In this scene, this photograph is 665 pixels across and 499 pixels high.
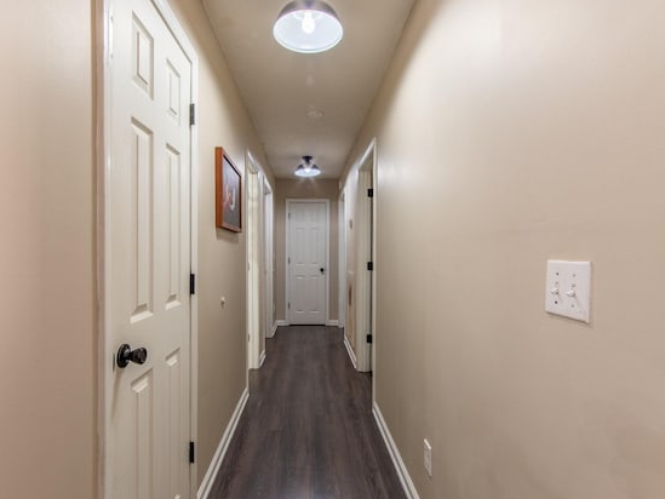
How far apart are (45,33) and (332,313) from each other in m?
5.52

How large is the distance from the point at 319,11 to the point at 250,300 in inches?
105

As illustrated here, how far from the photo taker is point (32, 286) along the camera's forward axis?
671 mm

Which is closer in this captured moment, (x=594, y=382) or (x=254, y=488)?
(x=594, y=382)

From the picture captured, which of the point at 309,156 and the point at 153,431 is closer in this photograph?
the point at 153,431

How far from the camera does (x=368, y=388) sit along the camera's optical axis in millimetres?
3326

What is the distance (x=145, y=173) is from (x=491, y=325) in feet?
3.90

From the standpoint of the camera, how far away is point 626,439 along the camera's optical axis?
64cm

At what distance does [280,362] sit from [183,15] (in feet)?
11.0

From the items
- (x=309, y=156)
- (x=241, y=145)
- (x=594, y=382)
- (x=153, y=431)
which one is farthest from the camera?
(x=309, y=156)

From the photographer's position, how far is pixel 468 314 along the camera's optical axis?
1.23 m

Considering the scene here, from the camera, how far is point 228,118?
92.9 inches

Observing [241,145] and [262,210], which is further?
[262,210]

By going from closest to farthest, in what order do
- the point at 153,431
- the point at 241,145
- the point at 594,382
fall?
the point at 594,382 < the point at 153,431 < the point at 241,145

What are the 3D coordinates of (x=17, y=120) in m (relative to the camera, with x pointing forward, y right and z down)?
(0.63, -0.58, -0.24)

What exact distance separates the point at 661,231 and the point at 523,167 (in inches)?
15.4

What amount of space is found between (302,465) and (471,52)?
2.20 metres

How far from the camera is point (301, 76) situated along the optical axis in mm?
2506

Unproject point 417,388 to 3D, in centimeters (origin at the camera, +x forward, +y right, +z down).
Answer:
(176, 41, 67)

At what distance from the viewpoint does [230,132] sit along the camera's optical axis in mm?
2433

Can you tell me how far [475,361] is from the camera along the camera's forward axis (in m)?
1.18

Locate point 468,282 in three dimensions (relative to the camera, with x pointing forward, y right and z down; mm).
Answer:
(1236, 457, 113)

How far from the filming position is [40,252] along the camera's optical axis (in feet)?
2.27
